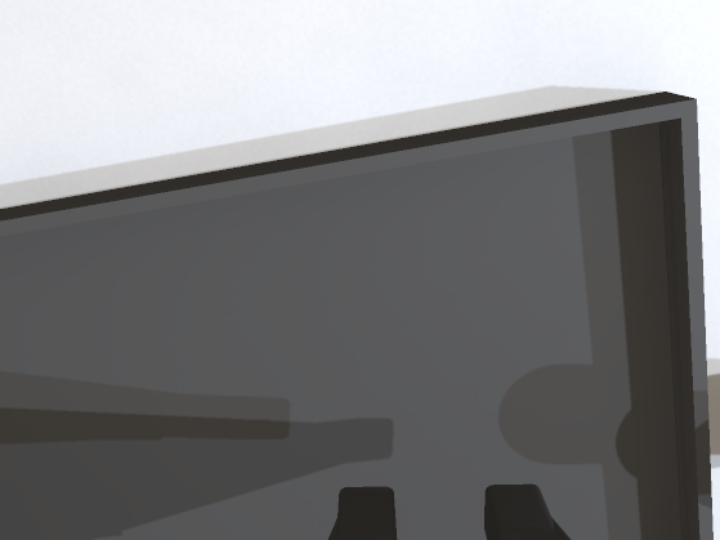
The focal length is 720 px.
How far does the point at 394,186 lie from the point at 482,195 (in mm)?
15

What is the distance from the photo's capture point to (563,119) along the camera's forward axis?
0.112m

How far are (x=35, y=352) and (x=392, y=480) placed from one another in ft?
0.234

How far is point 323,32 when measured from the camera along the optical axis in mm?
118

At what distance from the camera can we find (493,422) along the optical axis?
13.7 cm

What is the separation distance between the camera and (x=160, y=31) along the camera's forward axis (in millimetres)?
119

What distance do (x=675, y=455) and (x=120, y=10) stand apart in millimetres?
127

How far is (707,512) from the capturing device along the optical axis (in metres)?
0.131

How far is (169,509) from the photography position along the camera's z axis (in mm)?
145

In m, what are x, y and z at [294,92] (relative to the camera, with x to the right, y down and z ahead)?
(-0.011, -0.030, 0.121)

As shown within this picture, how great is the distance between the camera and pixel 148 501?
145mm

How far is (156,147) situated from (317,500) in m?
0.074

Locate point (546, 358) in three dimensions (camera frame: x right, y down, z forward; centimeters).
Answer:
(3.4, 1.6, 13.2)

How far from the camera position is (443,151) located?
11.1cm

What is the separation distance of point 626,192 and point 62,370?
106 millimetres

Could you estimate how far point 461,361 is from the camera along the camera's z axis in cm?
13.3

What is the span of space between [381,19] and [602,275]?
0.058 meters

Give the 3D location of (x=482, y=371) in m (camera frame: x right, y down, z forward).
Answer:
(0.023, 0.019, 0.134)
